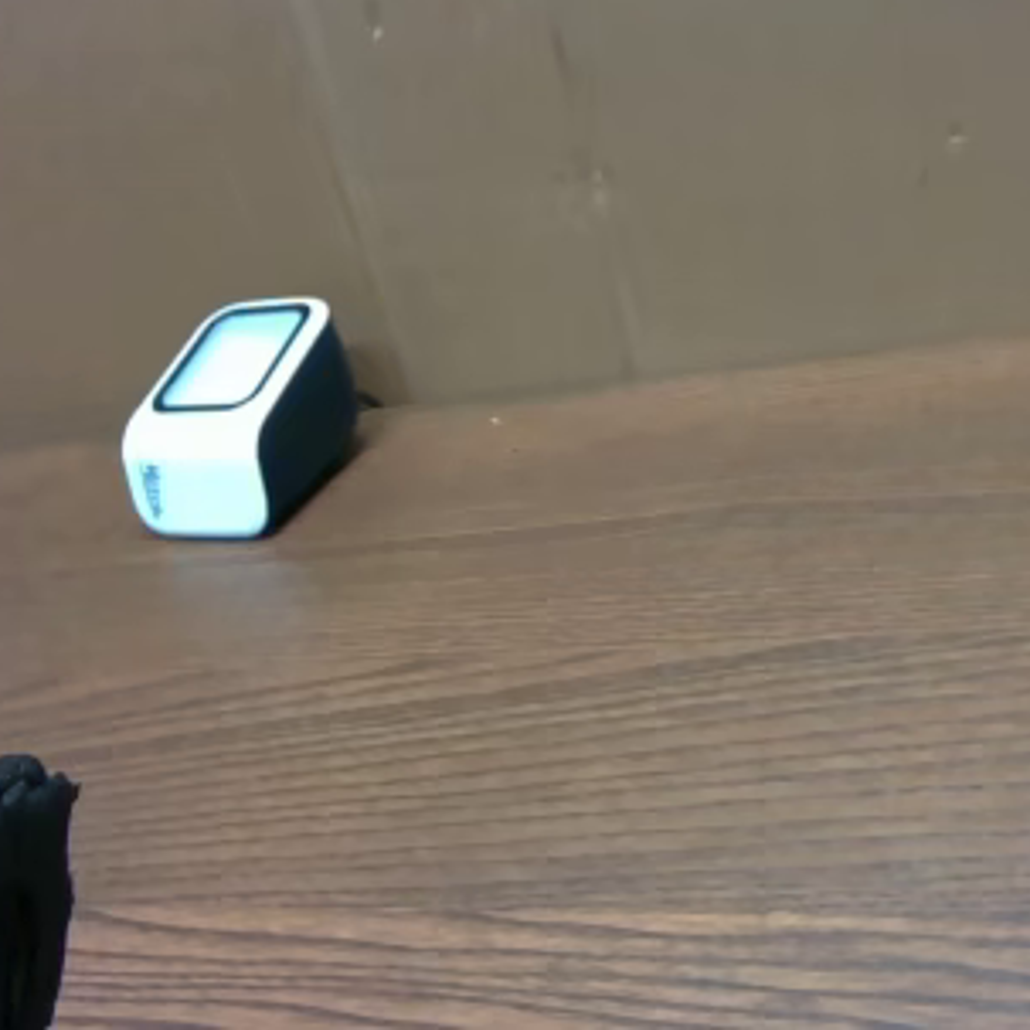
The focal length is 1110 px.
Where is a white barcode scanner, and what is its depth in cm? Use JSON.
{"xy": [236, 440], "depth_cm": 55.2}
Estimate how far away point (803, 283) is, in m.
0.620
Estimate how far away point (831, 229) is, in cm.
60.3
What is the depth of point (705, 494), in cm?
52.1
